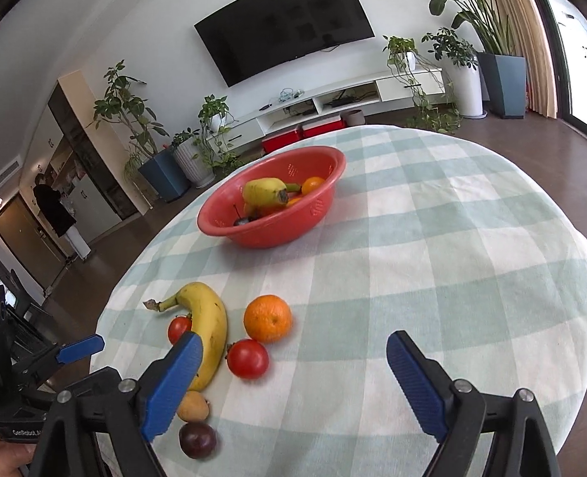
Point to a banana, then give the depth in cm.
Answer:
(210, 329), 19.6 cm

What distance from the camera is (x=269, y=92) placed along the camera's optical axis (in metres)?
1.977

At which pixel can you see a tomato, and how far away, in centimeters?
(248, 358), 16.0 centimeters

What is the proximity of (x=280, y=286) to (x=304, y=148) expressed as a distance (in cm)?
21.0

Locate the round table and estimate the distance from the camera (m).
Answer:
(458, 267), 0.169 m

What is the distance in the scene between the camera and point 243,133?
6.441 feet

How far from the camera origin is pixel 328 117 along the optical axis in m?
1.906

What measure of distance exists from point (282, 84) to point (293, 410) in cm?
230.6

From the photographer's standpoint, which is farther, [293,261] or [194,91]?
[194,91]

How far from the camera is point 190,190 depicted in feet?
8.101

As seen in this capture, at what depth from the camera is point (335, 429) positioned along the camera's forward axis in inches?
4.66

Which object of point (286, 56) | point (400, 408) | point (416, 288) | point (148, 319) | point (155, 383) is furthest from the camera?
point (286, 56)

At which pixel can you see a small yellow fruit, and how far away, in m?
(194, 405), 0.146 m

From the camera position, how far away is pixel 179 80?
1901 mm

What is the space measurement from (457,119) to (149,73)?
274.5cm

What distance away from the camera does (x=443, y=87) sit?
136.4 centimetres

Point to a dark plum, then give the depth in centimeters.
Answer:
[198,439], 12.2 centimeters

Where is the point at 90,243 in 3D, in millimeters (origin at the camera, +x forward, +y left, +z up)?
(3312, 3463, 14)

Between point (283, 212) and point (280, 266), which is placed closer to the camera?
point (283, 212)

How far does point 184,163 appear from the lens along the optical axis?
2153 millimetres

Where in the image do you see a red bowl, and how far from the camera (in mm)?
[318,209], 257 mm

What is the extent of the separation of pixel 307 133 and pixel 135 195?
2.153m

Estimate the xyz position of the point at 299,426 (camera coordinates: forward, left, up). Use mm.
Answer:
(128, -4, -118)
